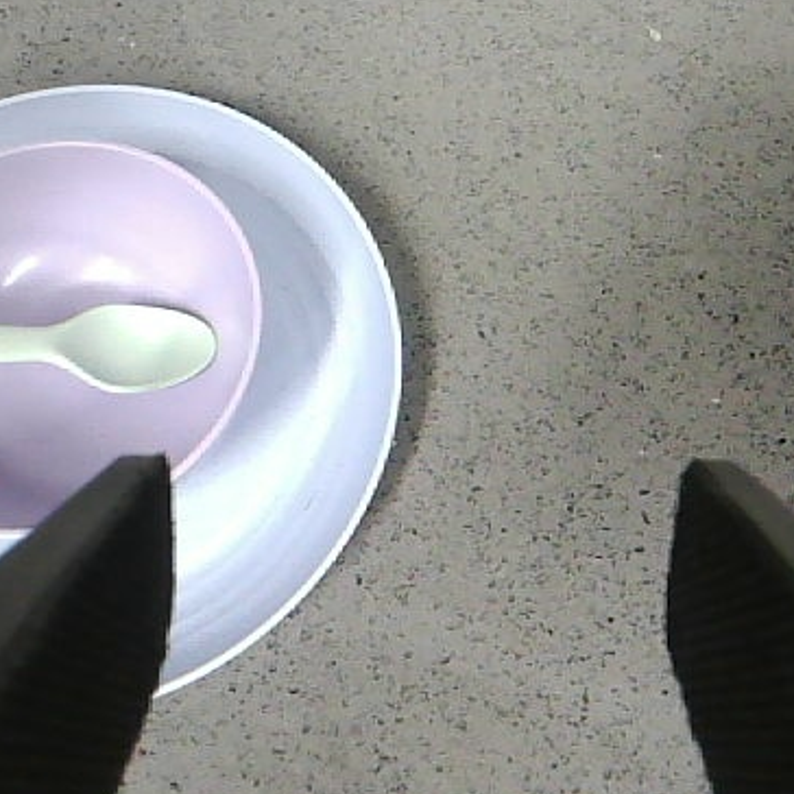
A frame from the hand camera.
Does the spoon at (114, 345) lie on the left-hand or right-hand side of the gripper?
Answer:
left
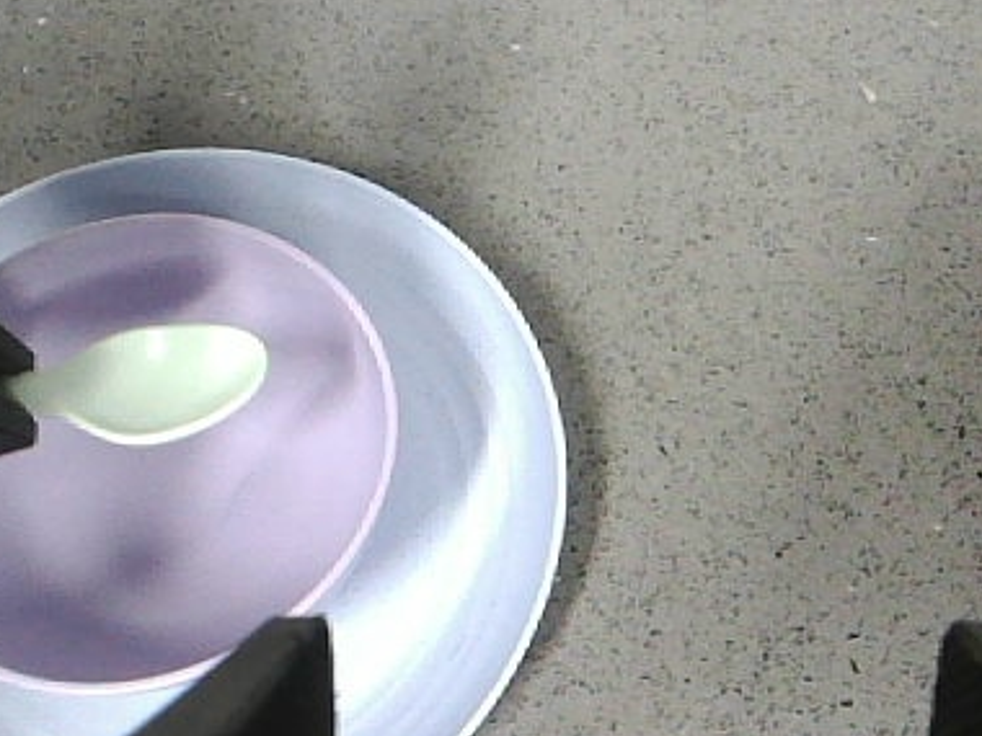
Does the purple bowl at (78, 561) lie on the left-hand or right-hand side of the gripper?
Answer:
left
